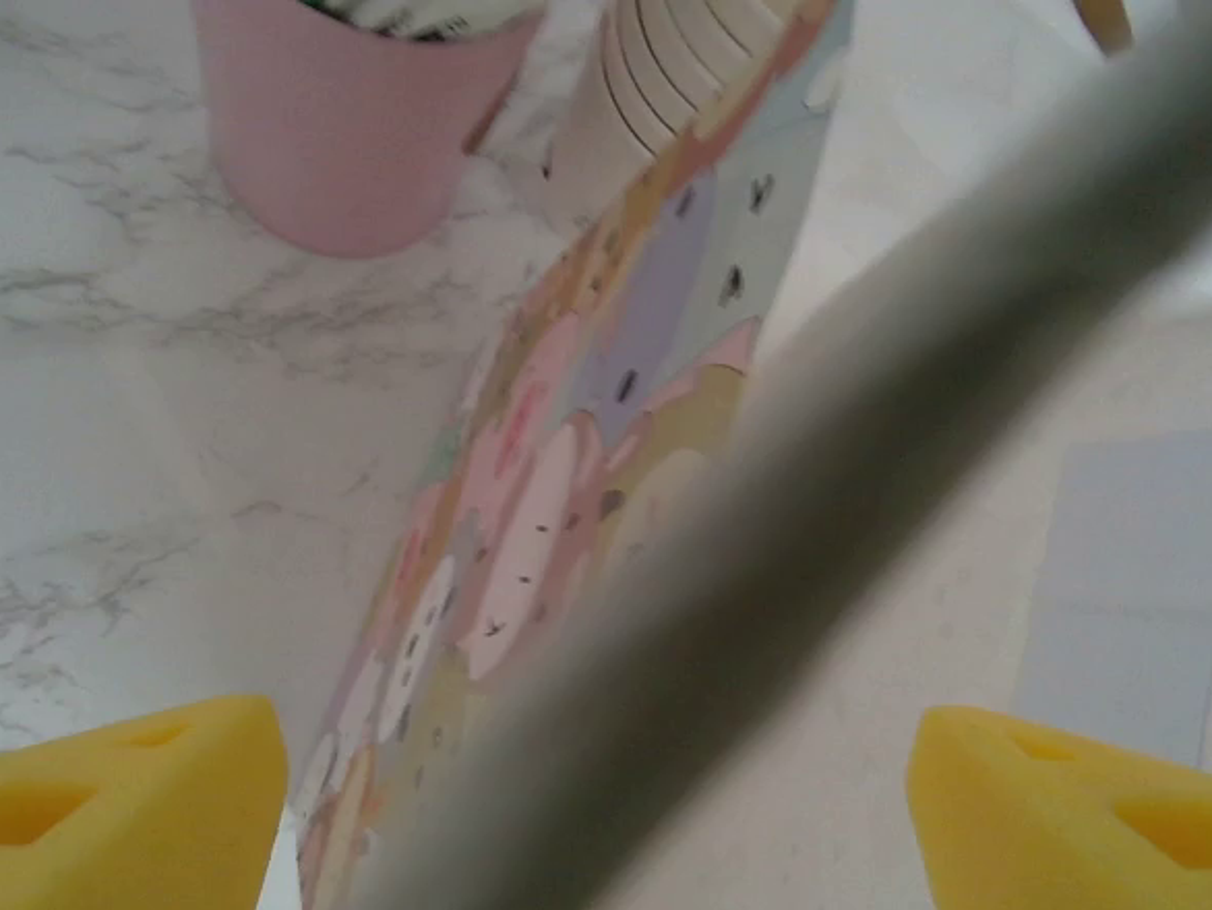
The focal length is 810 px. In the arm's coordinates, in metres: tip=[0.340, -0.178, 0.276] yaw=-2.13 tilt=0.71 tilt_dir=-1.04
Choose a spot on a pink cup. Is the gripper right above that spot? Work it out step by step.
Pink cup: at (346, 125)
Where the gripper would land: (489, 689)
Gap right in the image ≈ -0.025 m
Gap up in the image ≈ 0.158 m
Image right, in the arm's axes = (cos(yaw), sin(yaw)) = (cos(-2.13), sin(-2.13)) = (-0.531, -0.848)
Image up, in the arm's axes = (-sin(yaw), cos(yaw)) = (0.848, -0.531)
Move = gap right × image right + gap up × image up = -0.025 × (-0.531, -0.848) + 0.158 × (0.848, -0.531) = (0.147, -0.063) m
Target = tip + move = (0.340, -0.178) + (0.147, -0.063) = (0.487, -0.241) m
Length of the move = √(0.147² + (-0.063)²) = 0.160 m
Lined up (within 0.02 m)? 0.160 ≥ 0.02, so no
